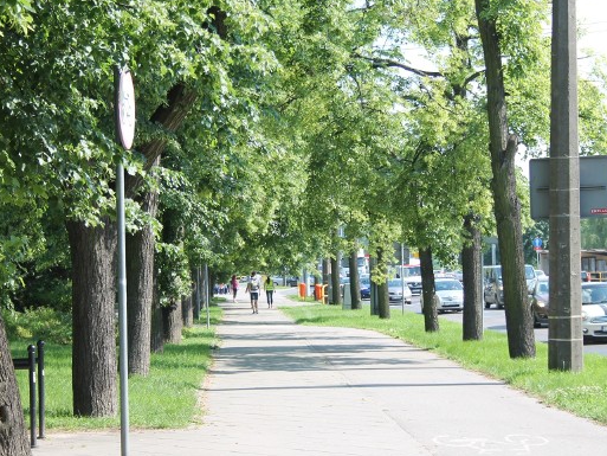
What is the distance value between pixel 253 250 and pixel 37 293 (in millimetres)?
14849

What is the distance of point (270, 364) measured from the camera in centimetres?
2101

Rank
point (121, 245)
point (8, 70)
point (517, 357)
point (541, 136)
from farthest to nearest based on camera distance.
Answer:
point (541, 136) → point (517, 357) → point (8, 70) → point (121, 245)

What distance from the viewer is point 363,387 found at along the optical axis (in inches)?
641

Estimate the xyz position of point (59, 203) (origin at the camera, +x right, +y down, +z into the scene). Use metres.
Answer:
(-1.99, -0.20, 9.28)

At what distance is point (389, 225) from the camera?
30.1 metres

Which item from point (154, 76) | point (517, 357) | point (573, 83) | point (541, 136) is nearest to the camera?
point (154, 76)

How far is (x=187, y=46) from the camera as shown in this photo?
10343 mm

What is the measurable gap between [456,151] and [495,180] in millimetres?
4270

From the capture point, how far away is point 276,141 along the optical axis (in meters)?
23.1

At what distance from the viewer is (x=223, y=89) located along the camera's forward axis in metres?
10.3

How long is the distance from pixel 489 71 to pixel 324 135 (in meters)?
6.04

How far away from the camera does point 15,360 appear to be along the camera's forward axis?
36.4ft

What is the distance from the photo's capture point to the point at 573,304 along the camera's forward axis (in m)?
15.6

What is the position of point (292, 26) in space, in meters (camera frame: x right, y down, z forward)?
(-0.16, -3.08, 17.48)

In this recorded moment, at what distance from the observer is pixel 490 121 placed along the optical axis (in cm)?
1938

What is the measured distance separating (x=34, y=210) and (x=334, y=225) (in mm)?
20867

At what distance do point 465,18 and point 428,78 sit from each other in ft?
6.74

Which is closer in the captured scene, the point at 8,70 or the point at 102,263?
the point at 8,70

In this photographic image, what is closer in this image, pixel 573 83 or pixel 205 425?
pixel 205 425

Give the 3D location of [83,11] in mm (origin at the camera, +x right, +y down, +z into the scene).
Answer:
(-1796, -1767, 9286)

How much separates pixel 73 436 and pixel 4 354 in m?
3.32
